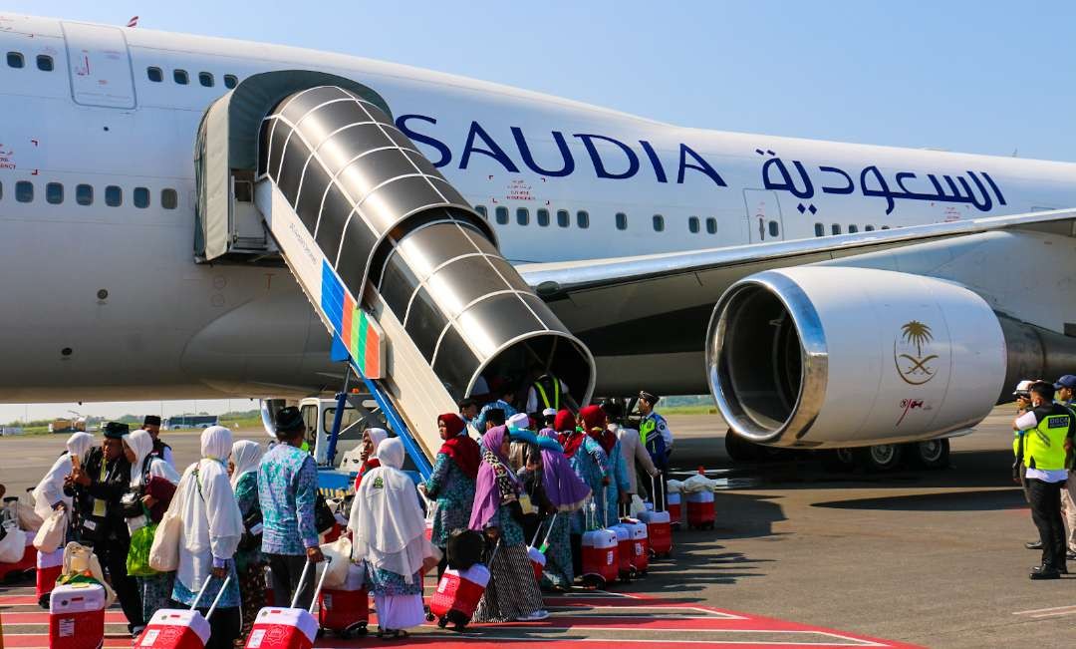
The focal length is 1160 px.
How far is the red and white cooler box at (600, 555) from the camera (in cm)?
721.9
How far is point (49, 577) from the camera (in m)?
7.219
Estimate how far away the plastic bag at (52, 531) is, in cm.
708.6
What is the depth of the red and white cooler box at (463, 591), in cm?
603.1
